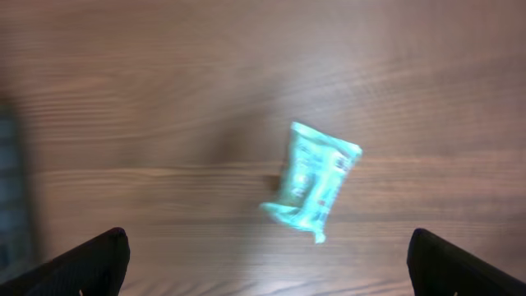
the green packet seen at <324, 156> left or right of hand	Right.
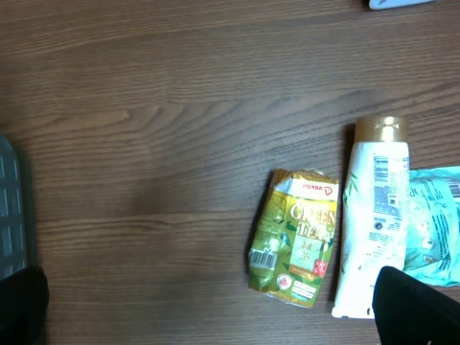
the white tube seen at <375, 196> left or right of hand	Right.
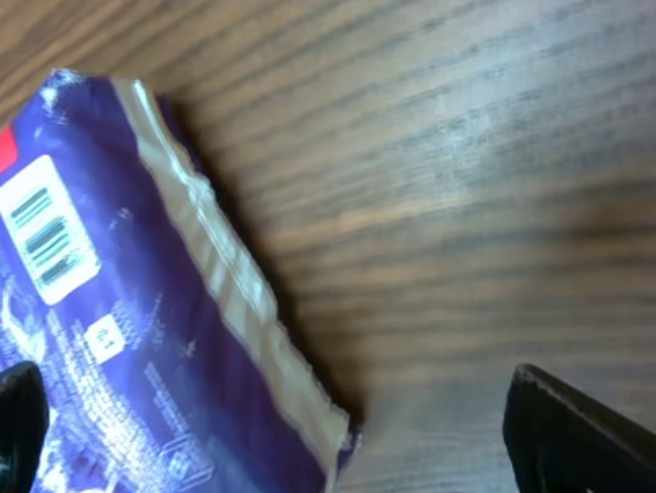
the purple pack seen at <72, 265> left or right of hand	Left.
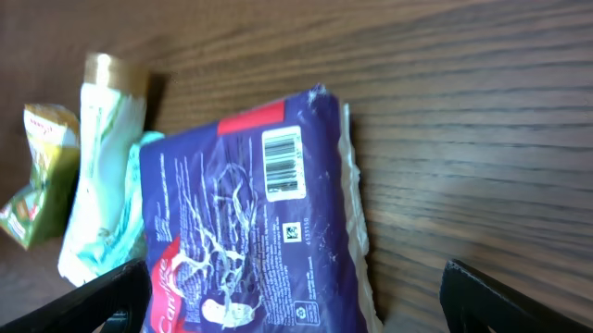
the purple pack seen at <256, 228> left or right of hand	Left.
